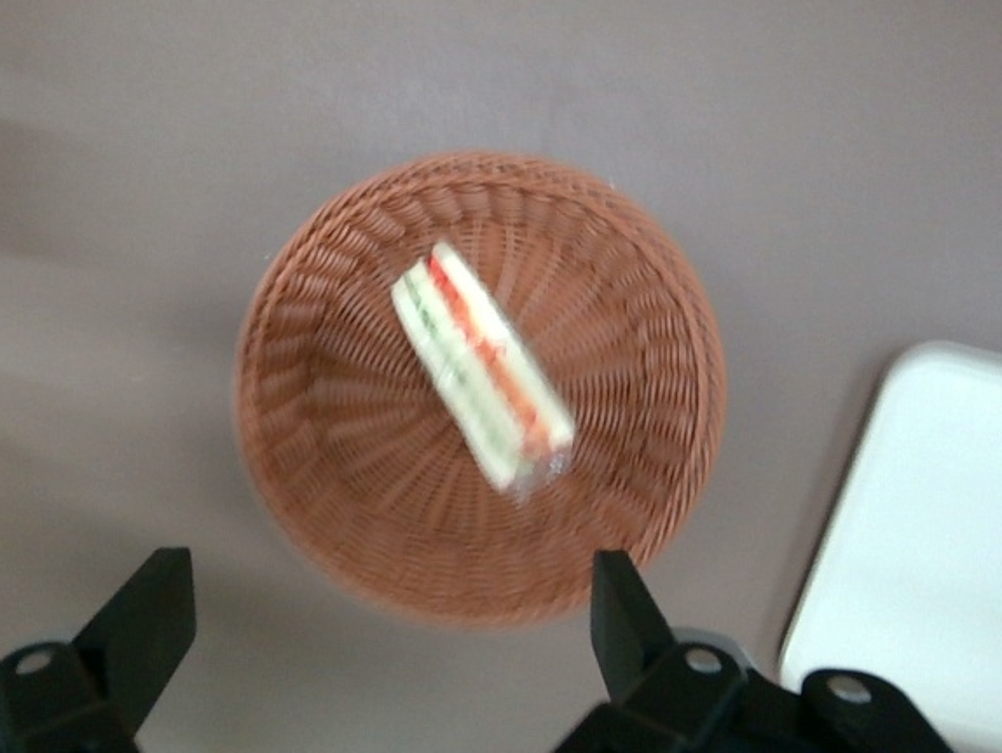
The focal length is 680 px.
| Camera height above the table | 17.7 inches. |
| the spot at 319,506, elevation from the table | 1.4 inches. |
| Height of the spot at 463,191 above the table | 1.7 inches. |
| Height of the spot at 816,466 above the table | 0.0 inches. |
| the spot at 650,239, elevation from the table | 2.3 inches. |
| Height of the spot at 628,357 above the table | 0.6 inches. |
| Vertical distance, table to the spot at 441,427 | 0.6 inches. |
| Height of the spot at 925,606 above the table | 0.0 inches. |
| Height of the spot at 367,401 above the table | 0.6 inches. |
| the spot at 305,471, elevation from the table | 1.2 inches. |
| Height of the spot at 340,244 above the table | 1.6 inches. |
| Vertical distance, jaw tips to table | 11.7 inches. |
